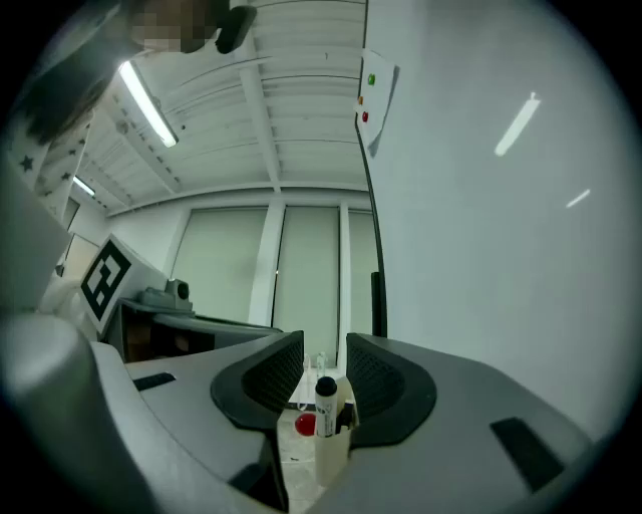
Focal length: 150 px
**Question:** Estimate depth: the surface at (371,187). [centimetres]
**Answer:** About 31.4 centimetres.

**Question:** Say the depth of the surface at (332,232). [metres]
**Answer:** About 2.006 metres.

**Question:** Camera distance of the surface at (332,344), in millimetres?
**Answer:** About 1607 millimetres.

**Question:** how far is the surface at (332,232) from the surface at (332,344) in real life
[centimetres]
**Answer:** About 140.4 centimetres.

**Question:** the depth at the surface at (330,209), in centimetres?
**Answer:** About 211.3 centimetres.

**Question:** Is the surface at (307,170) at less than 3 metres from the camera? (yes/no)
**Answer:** Yes.

